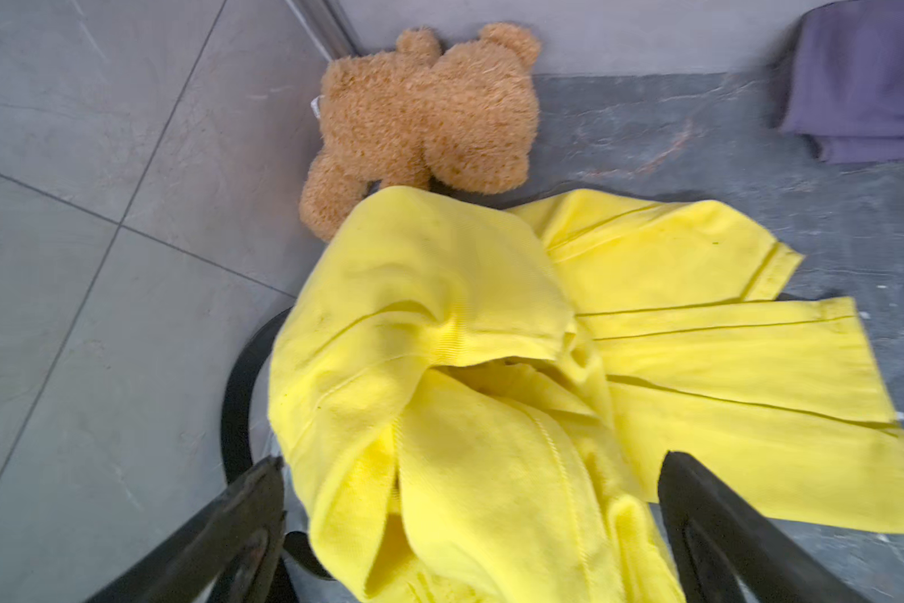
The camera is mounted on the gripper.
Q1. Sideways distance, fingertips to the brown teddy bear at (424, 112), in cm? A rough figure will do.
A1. 4 cm left

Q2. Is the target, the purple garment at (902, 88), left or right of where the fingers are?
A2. right

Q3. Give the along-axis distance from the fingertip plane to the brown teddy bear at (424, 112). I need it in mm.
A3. 300 mm

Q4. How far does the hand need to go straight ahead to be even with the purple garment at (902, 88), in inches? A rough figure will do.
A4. 11 in

